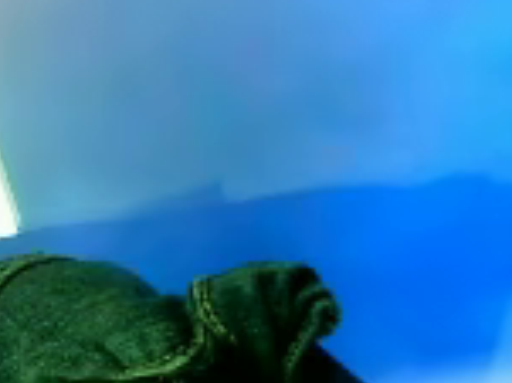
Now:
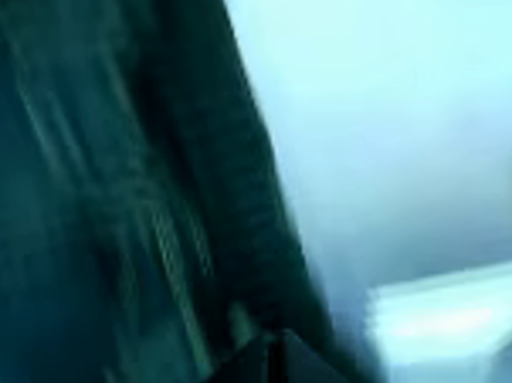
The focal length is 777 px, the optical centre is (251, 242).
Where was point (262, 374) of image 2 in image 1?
on the gripper
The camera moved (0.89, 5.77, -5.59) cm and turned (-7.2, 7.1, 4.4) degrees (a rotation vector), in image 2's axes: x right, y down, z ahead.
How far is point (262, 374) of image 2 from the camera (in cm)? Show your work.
In image 1: it moves with the camera, so can't triangulate
Depth by eye ≈ 16.1 cm
